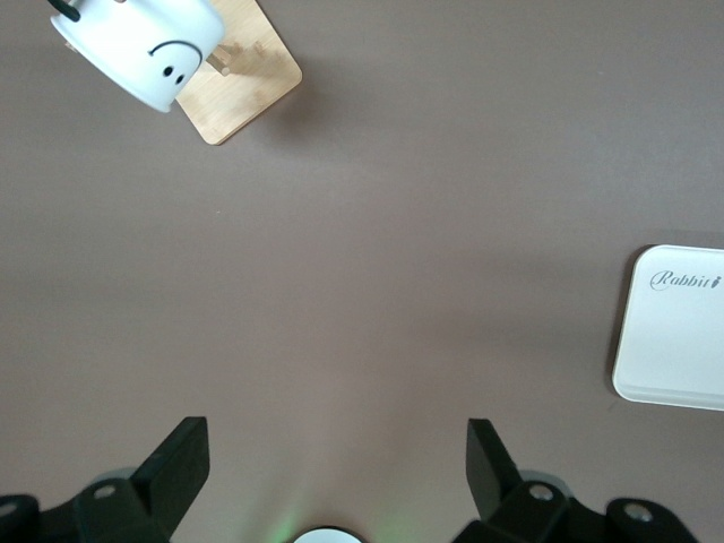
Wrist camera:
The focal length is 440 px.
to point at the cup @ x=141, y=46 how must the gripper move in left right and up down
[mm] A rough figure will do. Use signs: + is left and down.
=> +149, -212
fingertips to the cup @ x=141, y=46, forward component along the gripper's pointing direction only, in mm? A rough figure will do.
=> 164
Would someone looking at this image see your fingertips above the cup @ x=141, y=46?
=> no
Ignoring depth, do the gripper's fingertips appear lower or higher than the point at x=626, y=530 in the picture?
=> higher
